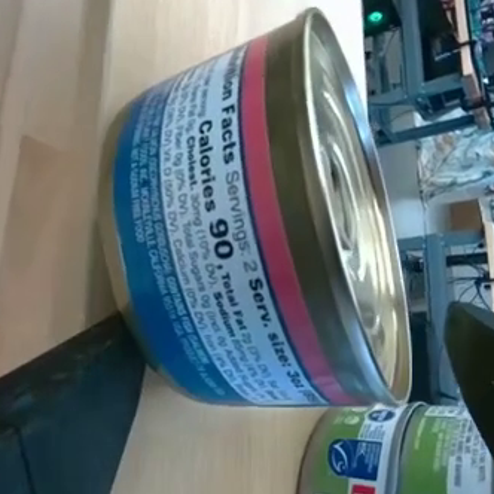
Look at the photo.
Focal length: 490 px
Input: What translation of the gripper, in its own frame, lands the fingertips on the green-labelled tuna tin near <353, 451> (centimetres)? A rough figure will do. Positive means right and up and forward.
Output: 3, -7, 4
